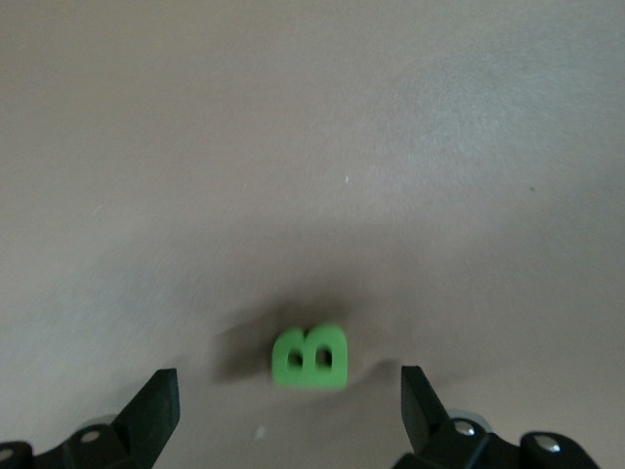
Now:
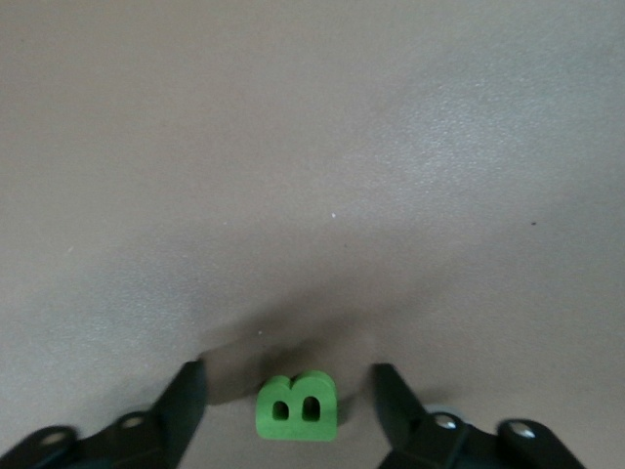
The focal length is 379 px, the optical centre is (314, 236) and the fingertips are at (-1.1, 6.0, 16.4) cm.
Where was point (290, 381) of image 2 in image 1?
[305, 331]
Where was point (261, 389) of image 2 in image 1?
[277, 339]
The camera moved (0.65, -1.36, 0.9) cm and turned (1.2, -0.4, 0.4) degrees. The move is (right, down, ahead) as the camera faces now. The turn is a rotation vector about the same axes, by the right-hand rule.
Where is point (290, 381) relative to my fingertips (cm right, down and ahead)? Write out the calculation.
In image 1: (305, 331)
Lens distortion: small
Corrected for the turn = (305, 331) rotated by (-1.2, 0.4, -0.4) degrees = (308, 340)
Parallax in y = 340 - 381 = -41 px
Pixels from centre = 340 - 236 = 104 px
Depth = (focal length × move down - pixels from centre × move ahead) / parallax = (379 × (-1.36) - 104 × 0.9) / (-41) = (-515.44 - 93.6) / (-41) = -609.04 / (-41) = 14.9 cm
Right of the camera = (x - centre x) × depth / focal length = (290 - 314) × 14.9 / 379 = -0.9 cm
Down from the camera = (y - centre y) × depth / focal length = (381 - 236) × 14.9 / 379 = 5.7 cm
Offset = (right, down, depth) - fingertips = (-0.9, 5.7, 14.9) - (-1.1, 6.0, 16.4) = (0.2, -0.3, -1.5) cm
Between the fingers? yes
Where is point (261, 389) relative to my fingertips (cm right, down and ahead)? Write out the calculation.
In image 1: (277, 339)
Lens distortion: small
Corrected for the turn = (277, 339) rotated by (-1.2, 0.4, -0.4) degrees = (280, 348)
Parallax in y = 348 - 389 = -41 px
Pixels from centre = 348 - 236 = 112 px
Depth = (focal length × move down - pixels from centre × move ahead) / parallax = (379 × (-1.36) - 112 × 0.9) / (-41) = (-515.44 - 100.8) / (-41) = -616.24 / (-41) = 15.0 cm
Right of the camera = (x - centre x) × depth / focal length = (261 - 314) × 15.0 / 379 = -2.1 cm
Down from the camera = (y - centre y) × depth / focal length = (389 - 236) × 15.0 / 379 = 6.1 cm
Offset = (right, down, depth) - fingertips = (-2.1, 6.1, 15.0) - (-1.1, 6.0, 16.4) = (-1.0, 0.1, -1.4) cm
Between the fingers? yes
